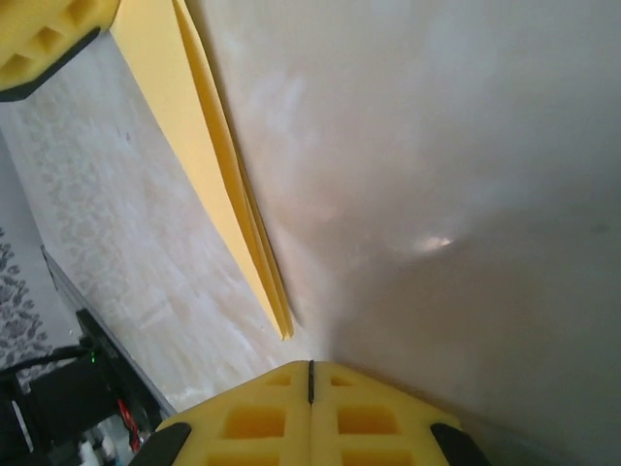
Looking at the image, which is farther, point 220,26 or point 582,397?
point 220,26

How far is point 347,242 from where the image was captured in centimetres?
7.8

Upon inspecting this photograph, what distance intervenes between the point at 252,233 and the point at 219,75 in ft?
0.128

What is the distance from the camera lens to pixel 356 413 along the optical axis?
0.071 m

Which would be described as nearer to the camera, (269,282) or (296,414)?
(296,414)

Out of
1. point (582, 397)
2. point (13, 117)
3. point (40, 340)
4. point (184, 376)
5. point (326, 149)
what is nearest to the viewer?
point (582, 397)

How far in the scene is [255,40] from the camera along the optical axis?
0.078 meters

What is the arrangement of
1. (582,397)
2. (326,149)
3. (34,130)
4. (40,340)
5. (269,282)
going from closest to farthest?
(582,397), (326,149), (269,282), (34,130), (40,340)

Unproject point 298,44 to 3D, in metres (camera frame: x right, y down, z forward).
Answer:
(-0.002, -0.036, 0.070)

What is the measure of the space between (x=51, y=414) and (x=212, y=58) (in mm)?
347

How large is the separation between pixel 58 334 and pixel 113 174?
0.561 metres

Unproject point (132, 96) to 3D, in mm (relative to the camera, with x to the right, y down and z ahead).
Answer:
(-63, -50, 134)

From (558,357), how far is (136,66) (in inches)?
4.99

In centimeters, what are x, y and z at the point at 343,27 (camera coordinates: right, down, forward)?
(0.5, -3.4, 6.2)

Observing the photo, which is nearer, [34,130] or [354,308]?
[354,308]

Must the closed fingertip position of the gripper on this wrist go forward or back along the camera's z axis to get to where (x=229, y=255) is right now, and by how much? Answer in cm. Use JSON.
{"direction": "forward", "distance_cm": 2.5}

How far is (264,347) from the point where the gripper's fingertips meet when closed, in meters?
0.032

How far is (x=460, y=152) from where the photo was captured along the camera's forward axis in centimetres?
5.5

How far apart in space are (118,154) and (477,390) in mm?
163

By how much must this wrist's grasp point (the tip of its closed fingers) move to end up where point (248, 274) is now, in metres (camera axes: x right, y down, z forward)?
(-0.017, -0.025, 0.010)

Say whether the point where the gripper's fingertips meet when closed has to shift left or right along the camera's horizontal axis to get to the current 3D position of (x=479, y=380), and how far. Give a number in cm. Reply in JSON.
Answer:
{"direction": "right", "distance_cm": 2.8}

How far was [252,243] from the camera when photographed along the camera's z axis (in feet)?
0.318

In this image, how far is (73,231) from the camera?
310 millimetres

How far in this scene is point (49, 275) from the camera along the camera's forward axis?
1.896ft

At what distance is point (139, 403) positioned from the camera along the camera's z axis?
11.98 inches

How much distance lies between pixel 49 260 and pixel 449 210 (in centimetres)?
60.9

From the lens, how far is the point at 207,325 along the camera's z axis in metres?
0.153
